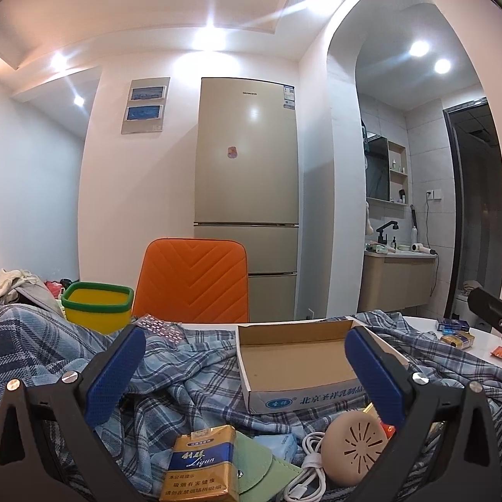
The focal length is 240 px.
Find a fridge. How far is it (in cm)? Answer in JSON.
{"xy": [247, 145], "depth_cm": 107.1}
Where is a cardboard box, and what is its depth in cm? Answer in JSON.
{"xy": [292, 365], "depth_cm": 34.5}
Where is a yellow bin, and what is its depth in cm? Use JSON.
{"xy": [99, 307], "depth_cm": 33.6}
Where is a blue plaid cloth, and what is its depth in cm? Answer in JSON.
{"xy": [168, 405], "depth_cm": 23.1}
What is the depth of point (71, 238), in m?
2.775
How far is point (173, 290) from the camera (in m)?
0.718
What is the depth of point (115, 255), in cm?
150.9
